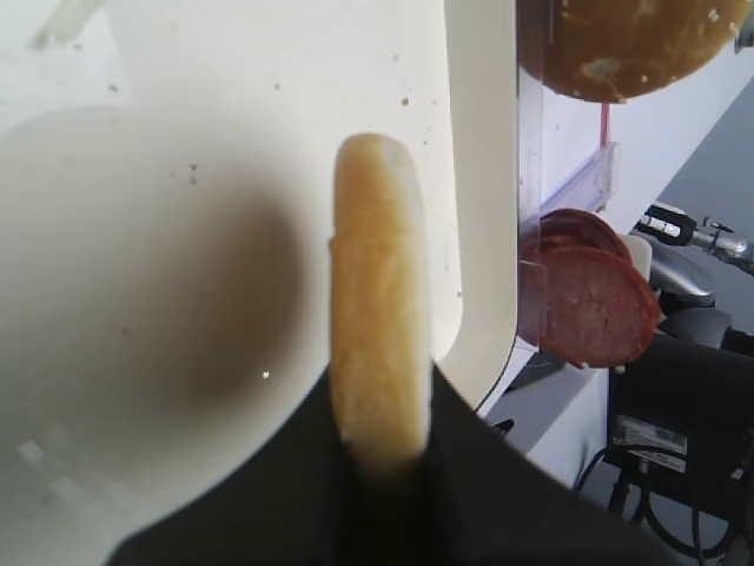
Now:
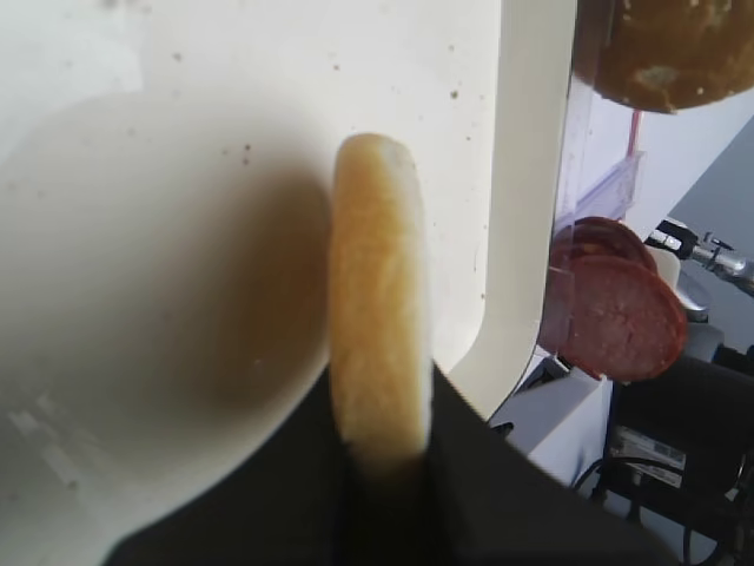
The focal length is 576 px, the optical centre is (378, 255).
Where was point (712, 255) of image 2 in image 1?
[712, 239]
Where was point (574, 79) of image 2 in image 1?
[523, 78]
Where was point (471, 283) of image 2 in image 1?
[446, 282]
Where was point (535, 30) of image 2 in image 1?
[479, 33]
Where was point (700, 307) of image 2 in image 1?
[705, 291]
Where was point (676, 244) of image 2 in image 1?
[676, 231]
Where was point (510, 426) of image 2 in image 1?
[510, 423]
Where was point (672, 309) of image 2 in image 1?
[641, 292]
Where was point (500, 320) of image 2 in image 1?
[478, 316]
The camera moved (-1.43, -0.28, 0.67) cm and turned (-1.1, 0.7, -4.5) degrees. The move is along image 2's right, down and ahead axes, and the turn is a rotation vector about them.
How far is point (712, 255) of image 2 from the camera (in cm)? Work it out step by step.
In image 1: (712, 239)
Lens distortion: small
Corrected for the turn = (712, 239) rotated by (1.1, -0.7, 4.5) degrees = (703, 254)
Parallax in x = 703 - 712 = -9 px, too small to triangulate
Estimated depth: about 116.6 cm
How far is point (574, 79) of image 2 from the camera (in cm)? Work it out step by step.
In image 1: (523, 78)
Lens distortion: small
Corrected for the turn = (523, 78) rotated by (1.1, -0.7, 4.5) degrees = (530, 78)
Parallax in x = 530 - 574 = -44 px
Pixels from centre = 530 - 378 = 152 px
Depth = (focal length * move right - pixels from centre * move ahead) / parallax = (576 * (-1.43) - 152 * 0.67) / (-44) = (-823.68 - 101.84) / (-44) = -925.52 / (-44) = 21.0 cm
